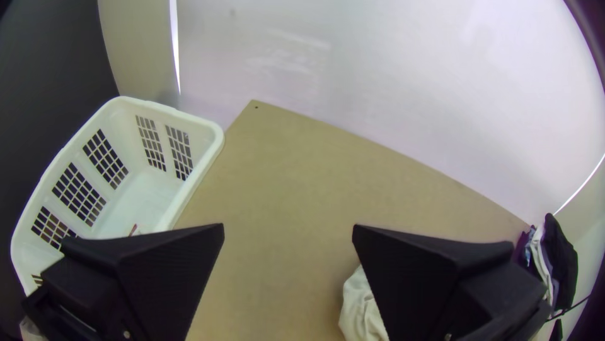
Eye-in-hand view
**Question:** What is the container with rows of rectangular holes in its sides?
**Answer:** It is a plastic laundry-style basket.

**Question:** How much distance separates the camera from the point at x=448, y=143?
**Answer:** It's about 508 mm away.

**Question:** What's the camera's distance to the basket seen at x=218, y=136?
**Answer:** 405 mm, roughly.

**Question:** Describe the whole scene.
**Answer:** A wrist-mounted or hand-held camera looks down at a tan table with a white plastic basket on the left and two dark gripper fingers reaching in from the bottom. A piece of pale cloth lies partly behind the right finger, and some dark and light fabric sits at the far right edge. Behind the table is a pale, whitish surface.

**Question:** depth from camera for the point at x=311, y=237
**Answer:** I'd say 327 mm.

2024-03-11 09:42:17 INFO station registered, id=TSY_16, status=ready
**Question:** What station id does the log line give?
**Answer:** TSY_16

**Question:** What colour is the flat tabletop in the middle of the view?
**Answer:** The tabletop is tan.

